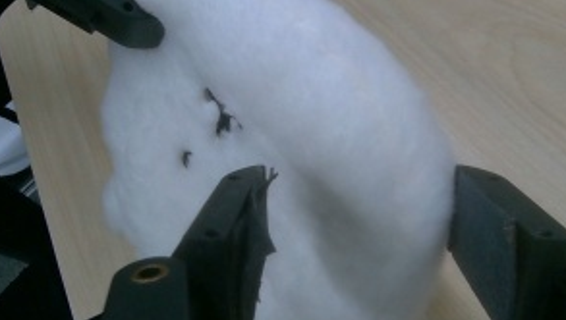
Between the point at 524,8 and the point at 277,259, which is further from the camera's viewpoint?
the point at 524,8

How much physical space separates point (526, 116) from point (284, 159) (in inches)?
4.50

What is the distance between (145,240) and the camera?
6.50 inches

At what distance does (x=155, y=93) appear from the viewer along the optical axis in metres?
0.15

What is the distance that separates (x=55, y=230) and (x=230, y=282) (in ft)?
0.75

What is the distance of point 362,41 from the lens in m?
0.11

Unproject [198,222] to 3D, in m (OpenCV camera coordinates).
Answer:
(-0.015, 0.011, 0.076)

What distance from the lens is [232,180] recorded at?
0.09 meters

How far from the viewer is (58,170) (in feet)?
0.92

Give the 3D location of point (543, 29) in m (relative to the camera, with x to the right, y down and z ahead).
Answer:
(0.117, -0.059, 0.179)

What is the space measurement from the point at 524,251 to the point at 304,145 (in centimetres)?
6.0

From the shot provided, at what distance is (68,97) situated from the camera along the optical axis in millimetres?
307

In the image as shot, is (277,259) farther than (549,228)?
Yes

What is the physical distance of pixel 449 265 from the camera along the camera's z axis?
0.527 feet

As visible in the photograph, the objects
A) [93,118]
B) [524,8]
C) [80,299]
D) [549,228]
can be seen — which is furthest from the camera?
[93,118]

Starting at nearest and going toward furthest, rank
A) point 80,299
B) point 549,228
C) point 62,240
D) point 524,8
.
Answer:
point 549,228 → point 524,8 → point 80,299 → point 62,240

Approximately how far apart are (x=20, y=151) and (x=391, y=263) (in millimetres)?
1682

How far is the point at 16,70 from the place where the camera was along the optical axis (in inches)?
13.71

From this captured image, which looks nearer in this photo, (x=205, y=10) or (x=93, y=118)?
(x=205, y=10)

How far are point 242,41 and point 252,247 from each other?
0.06m

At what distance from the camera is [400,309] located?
11.9cm

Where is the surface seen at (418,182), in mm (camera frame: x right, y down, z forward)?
(36, 6, 108)
